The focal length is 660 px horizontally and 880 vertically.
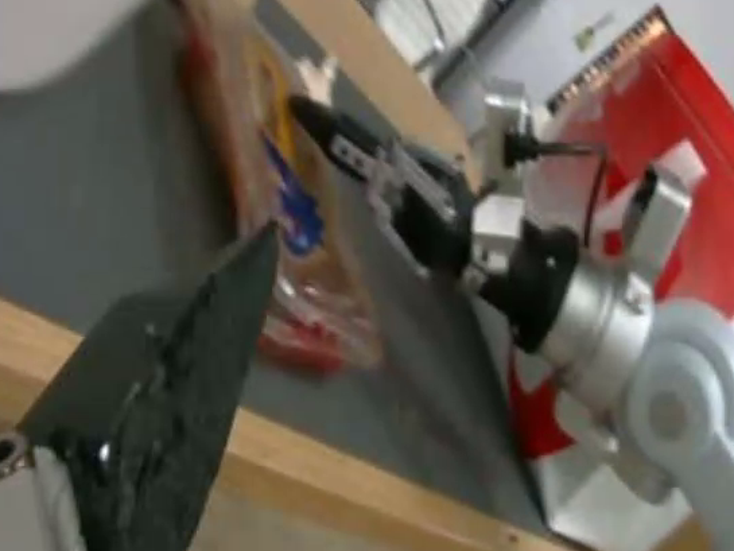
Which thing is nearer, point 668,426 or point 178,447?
point 178,447

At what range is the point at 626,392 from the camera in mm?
394

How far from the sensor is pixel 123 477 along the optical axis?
8.5 centimetres

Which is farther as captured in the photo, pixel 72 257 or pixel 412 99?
pixel 412 99

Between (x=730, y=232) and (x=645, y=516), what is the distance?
22.7cm

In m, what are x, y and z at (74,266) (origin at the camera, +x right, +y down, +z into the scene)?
(-0.116, -0.003, 0.286)

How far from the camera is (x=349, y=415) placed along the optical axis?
38.1 cm

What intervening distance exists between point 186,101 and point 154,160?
6.2 centimetres

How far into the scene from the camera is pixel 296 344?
345mm

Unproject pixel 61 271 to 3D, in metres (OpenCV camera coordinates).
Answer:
(-0.118, -0.001, 0.280)

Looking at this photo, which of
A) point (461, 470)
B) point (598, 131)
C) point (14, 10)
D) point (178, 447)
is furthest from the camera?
point (598, 131)

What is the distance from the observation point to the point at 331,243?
396 mm

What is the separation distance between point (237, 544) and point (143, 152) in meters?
1.18

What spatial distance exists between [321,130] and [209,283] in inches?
12.73

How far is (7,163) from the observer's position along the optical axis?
0.935ft

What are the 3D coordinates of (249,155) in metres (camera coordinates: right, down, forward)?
(-0.060, -0.048, 0.359)

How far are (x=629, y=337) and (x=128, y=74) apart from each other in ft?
1.02

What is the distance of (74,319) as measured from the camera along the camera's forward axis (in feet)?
0.90

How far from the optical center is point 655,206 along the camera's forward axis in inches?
15.98

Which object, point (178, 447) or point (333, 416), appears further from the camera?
point (333, 416)

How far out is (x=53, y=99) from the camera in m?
0.32

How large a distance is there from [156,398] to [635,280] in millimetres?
364

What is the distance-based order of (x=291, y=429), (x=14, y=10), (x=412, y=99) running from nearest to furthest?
1. (x=14, y=10)
2. (x=291, y=429)
3. (x=412, y=99)
